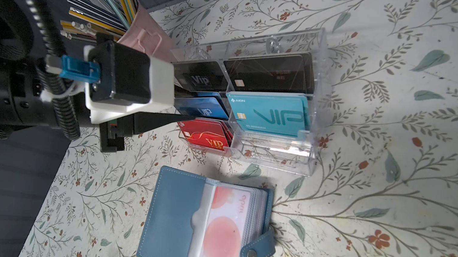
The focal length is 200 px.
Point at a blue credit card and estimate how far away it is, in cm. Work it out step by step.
Location: (273, 114)
Opposite edges: (233, 112), (305, 116)
Apparent span = √((305 - 233)² + (116 - 112)²) = 72 px
Real span ≈ 8.3 cm
Distance from the camera = focal length · real span / apparent span = 200 · 8.3 / 72 = 23.1 cm
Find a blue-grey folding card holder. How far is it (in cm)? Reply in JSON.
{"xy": [176, 198], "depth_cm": 25.4}
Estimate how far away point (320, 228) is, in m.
0.215
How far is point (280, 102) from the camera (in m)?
0.199
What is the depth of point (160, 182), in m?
0.251
